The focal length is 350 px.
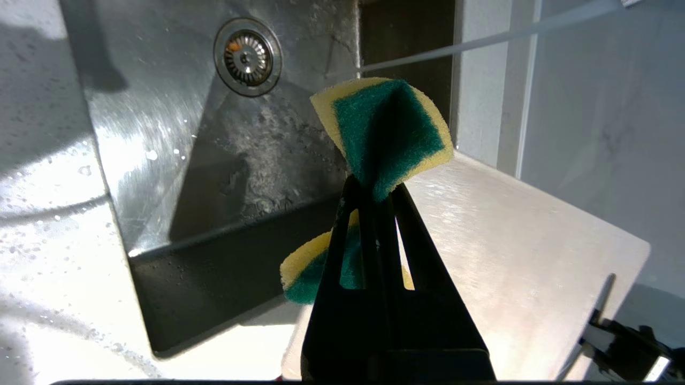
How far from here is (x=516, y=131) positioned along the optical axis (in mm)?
677

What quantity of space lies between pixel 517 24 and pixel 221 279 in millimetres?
658

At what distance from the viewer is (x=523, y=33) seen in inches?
24.48

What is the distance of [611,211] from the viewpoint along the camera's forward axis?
629mm

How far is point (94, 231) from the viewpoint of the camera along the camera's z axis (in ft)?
0.875

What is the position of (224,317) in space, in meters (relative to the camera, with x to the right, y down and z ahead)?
(-0.131, 0.132, 0.383)

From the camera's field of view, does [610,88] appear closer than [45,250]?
No

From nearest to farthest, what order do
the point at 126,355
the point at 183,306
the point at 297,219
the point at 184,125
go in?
the point at 126,355 < the point at 183,306 < the point at 184,125 < the point at 297,219

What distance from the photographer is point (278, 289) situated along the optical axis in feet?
1.427

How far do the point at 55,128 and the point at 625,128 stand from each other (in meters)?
0.755

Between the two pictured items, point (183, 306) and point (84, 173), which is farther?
point (183, 306)

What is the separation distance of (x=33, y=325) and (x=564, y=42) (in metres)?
0.790

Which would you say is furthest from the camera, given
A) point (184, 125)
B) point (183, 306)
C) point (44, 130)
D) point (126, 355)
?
point (184, 125)

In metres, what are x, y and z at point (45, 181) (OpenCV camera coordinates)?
(-0.209, -0.011, 0.242)

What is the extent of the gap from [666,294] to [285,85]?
75.5cm

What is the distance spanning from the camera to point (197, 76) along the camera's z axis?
0.497 m

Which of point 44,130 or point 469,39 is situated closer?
point 44,130

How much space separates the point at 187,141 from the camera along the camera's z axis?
503 millimetres

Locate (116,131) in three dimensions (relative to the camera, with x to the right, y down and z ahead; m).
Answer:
(-0.289, -0.084, 0.443)

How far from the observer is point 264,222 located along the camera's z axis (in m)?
0.596

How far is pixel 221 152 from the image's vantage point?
540 mm

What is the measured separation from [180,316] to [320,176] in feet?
1.204

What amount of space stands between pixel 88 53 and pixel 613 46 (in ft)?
2.478
